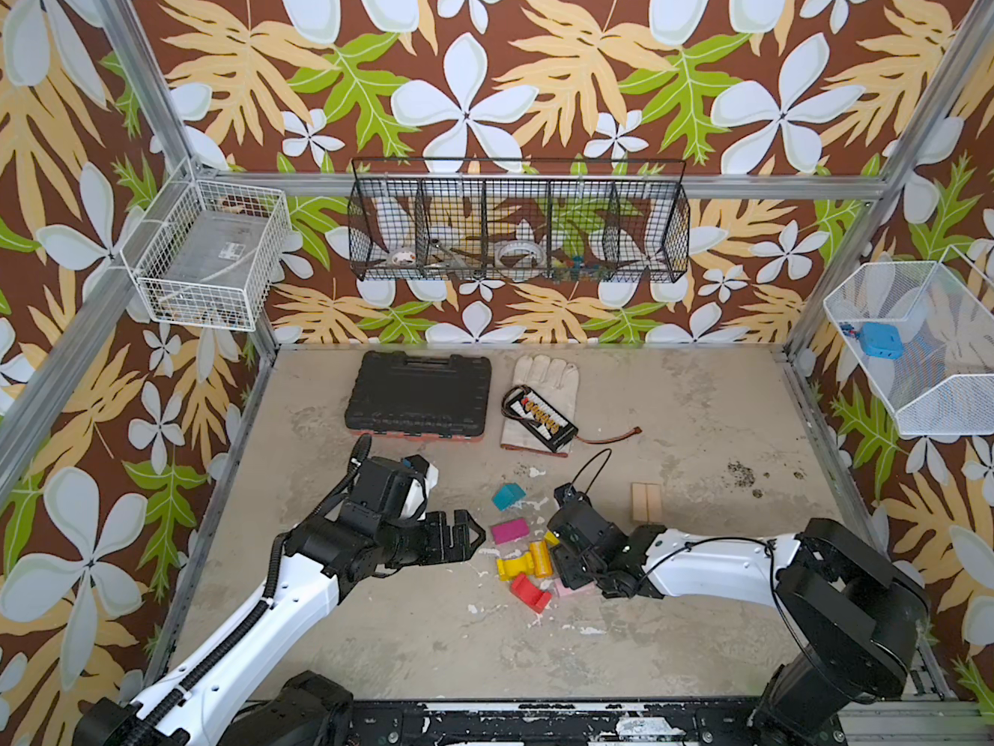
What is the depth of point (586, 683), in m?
0.804
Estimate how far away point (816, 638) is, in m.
0.474
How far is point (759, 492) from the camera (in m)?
1.003
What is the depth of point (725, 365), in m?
1.207
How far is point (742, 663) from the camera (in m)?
0.823
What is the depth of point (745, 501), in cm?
99.8
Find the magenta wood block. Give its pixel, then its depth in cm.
(516, 528), 95.3 cm
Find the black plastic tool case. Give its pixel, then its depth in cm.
(400, 394), 109.1 cm
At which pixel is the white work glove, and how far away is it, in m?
(556, 381), 1.151 m
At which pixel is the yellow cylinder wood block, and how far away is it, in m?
(505, 567), 0.890 m
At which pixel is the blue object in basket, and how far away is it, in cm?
(883, 340), 87.4 cm
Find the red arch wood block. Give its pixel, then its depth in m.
(521, 586), 0.873 m
